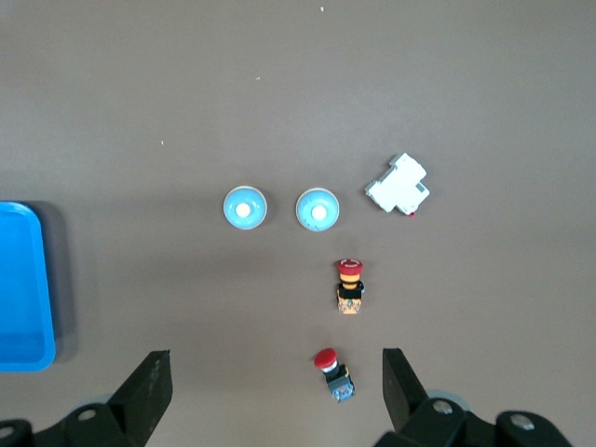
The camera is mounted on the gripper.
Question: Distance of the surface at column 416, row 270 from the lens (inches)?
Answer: About 21.9 in from the camera.

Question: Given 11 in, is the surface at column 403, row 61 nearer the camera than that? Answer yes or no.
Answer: No.

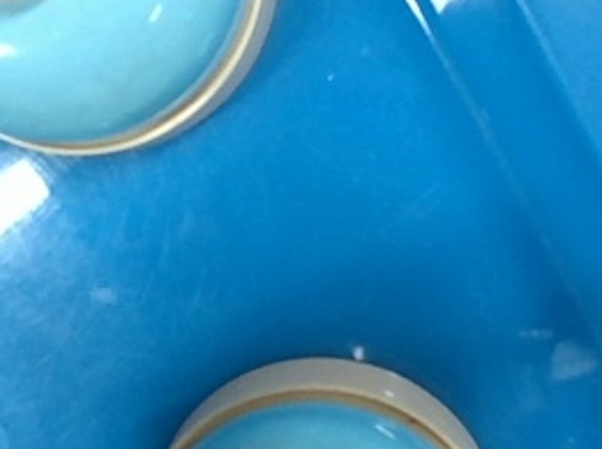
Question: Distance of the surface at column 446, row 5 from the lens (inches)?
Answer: About 5.8 in from the camera.

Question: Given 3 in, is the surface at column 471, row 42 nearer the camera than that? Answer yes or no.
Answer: No.

